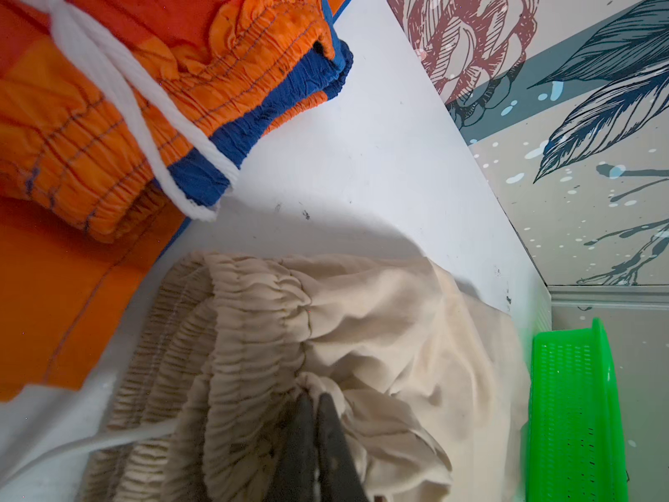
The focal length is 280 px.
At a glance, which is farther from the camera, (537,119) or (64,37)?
(537,119)

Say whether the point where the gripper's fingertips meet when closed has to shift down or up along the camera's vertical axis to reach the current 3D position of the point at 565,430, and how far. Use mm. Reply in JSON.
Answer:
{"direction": "down", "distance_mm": 217}

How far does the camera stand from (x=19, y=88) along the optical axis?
6.5cm

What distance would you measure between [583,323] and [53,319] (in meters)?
1.001

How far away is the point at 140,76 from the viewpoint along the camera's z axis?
8.2 centimetres

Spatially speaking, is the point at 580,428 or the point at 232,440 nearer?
the point at 232,440

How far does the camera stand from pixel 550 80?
0.385 meters

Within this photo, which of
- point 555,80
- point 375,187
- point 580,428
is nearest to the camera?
point 375,187

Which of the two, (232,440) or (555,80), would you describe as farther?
(555,80)

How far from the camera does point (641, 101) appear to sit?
38.7 cm

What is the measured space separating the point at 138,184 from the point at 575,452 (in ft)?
2.112

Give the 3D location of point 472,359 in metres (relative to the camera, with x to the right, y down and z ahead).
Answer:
(0.129, 0.096, 0.281)

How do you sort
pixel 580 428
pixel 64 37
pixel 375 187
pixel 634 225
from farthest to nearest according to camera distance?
1. pixel 634 225
2. pixel 580 428
3. pixel 375 187
4. pixel 64 37

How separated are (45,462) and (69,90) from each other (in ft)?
0.386

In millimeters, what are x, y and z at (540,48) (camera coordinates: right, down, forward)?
(245, -228, 356)

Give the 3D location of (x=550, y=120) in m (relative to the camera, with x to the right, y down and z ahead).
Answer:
(0.311, -0.177, 0.431)

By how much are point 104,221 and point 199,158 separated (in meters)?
0.039

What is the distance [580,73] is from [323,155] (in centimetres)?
37.8

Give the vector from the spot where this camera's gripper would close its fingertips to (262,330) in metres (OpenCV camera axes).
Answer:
(-0.018, -0.022, 0.006)

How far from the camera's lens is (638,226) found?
0.570 metres

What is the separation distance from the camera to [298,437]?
0.241 feet

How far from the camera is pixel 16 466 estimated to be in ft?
0.296

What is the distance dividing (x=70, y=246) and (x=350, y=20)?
0.271 meters

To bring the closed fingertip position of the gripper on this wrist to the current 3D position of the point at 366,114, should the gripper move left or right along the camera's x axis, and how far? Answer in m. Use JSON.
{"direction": "right", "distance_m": 0.036}

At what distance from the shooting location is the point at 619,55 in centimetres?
34.8

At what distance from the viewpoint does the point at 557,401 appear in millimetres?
513

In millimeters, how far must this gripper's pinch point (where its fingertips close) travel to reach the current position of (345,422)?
26
